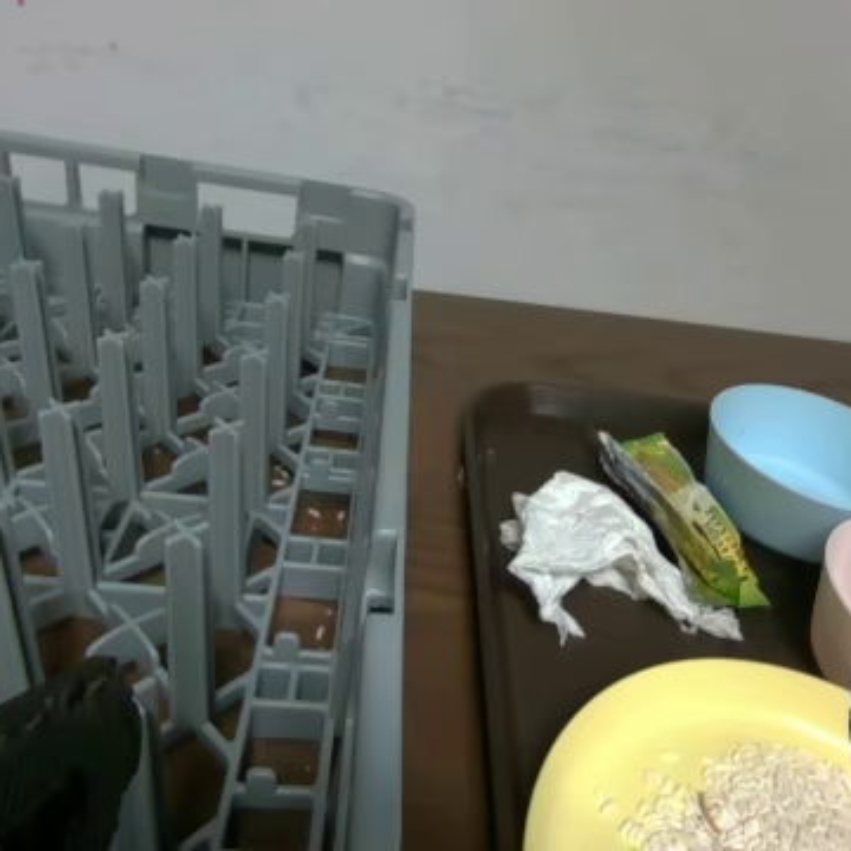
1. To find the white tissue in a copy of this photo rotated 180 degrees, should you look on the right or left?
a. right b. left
b
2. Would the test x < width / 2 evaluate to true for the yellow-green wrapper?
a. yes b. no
b
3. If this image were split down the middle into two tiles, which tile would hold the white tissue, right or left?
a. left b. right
b
